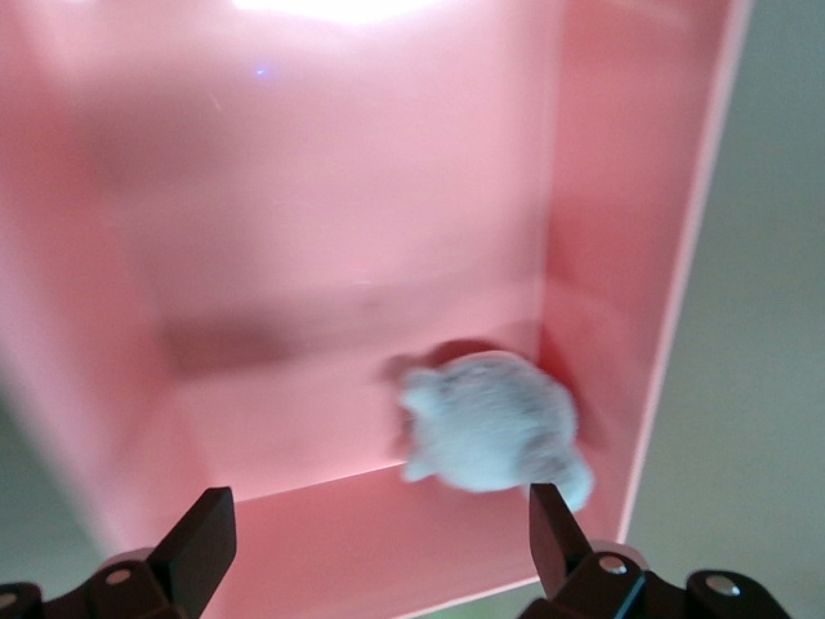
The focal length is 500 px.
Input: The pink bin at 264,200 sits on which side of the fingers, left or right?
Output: left
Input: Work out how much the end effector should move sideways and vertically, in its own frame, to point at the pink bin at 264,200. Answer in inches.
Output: 2.4 to the left, 4.1 up
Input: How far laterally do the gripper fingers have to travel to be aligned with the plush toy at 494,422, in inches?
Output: 2.1 to the right
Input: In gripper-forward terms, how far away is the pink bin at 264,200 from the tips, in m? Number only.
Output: 0.089
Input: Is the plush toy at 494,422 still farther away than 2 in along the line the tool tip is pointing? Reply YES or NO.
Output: YES
